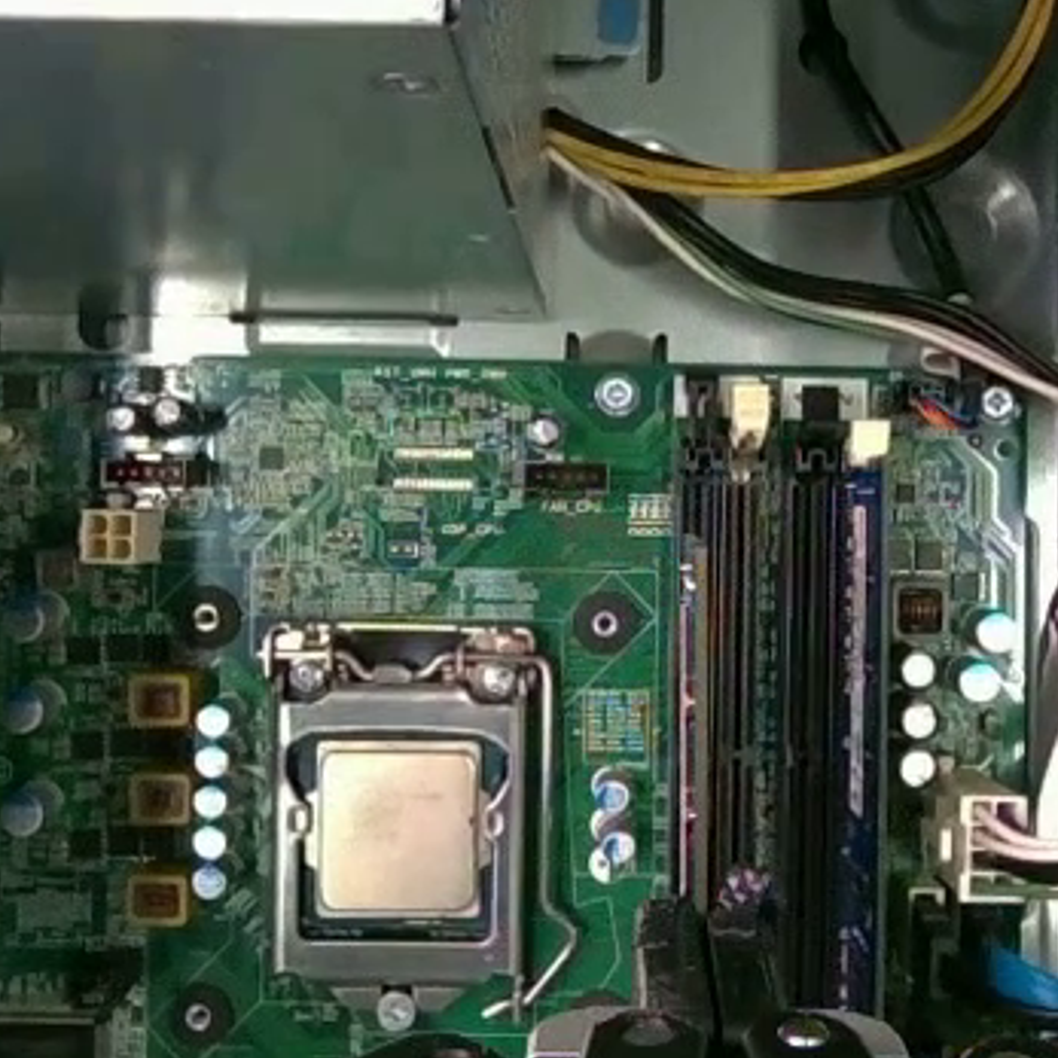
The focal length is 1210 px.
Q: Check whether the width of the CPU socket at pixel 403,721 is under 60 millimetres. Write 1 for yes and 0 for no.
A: 1
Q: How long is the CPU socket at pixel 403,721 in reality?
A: 66 millimetres
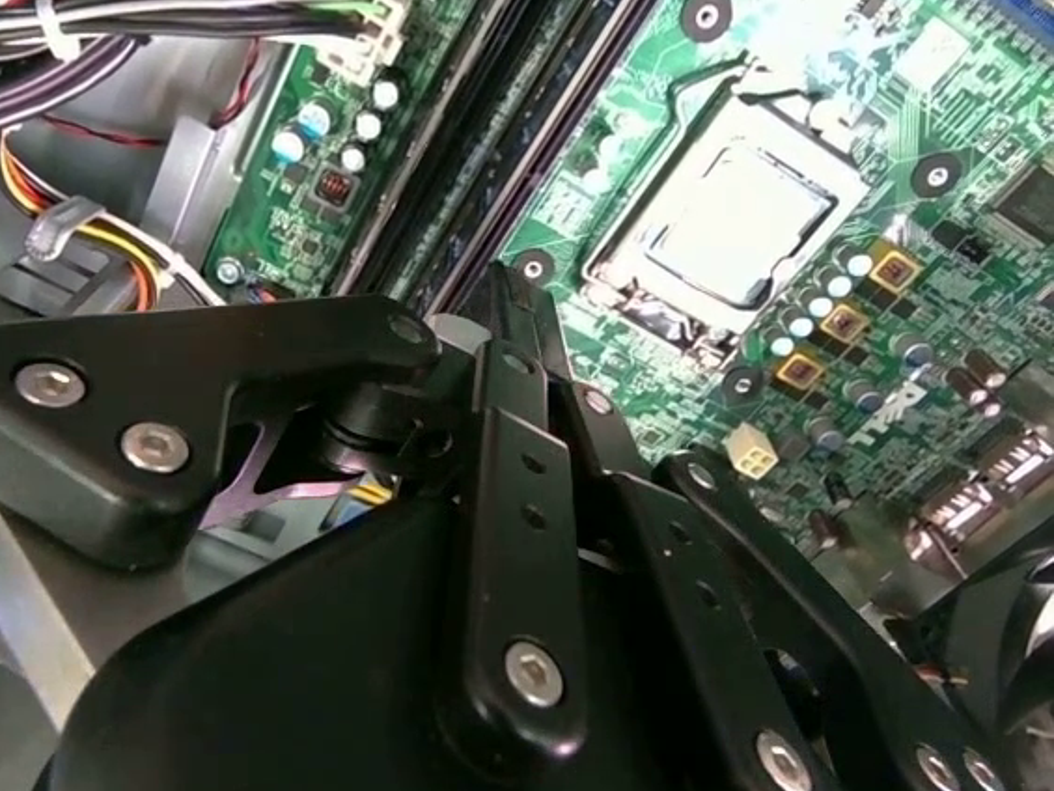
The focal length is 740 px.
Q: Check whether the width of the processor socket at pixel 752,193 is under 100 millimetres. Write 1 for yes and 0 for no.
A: 1
